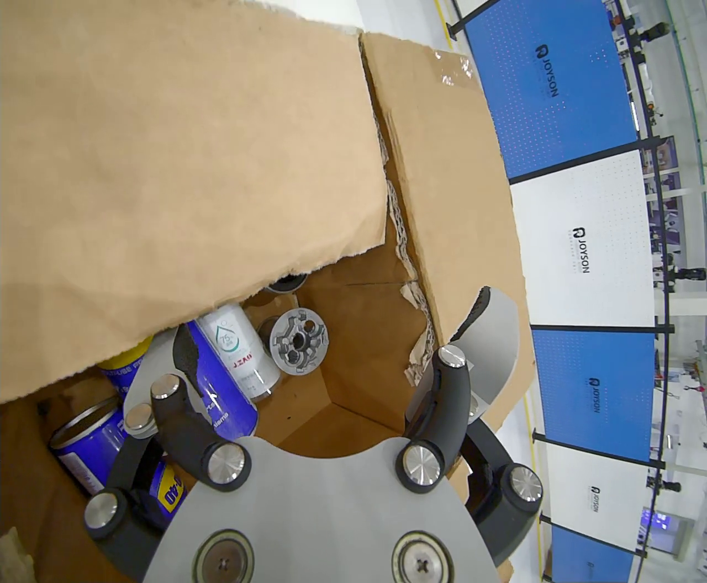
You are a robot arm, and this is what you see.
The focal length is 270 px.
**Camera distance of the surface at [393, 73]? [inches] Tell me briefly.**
The surface at [393, 73] lies at roughly 6.2 in from the camera.

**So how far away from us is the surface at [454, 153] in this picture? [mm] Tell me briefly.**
From the viewpoint of this photo, the surface at [454, 153] is 192 mm away.

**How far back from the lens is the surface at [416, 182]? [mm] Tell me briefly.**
The camera sees the surface at [416, 182] at a depth of 169 mm.

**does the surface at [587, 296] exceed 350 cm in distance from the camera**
no

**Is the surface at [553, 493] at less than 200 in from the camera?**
yes

